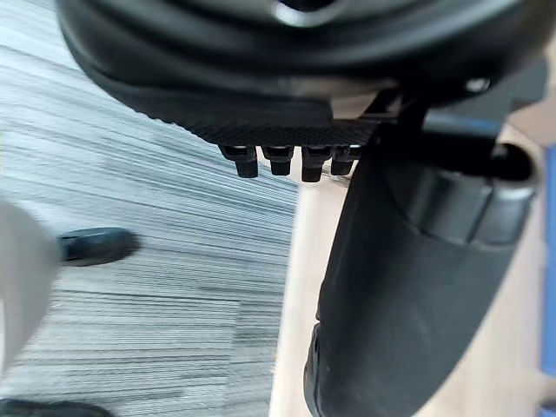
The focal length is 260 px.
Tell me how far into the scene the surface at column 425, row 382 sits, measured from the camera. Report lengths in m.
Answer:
Depth: 0.061m.
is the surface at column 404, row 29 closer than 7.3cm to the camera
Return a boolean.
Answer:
true
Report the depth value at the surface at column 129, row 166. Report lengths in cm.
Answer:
About 52.8cm.
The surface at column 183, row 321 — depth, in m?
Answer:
Around 0.548m.
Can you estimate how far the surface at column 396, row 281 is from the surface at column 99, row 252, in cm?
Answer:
That's roughly 55.5cm.
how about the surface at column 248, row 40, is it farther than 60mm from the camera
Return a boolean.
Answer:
false
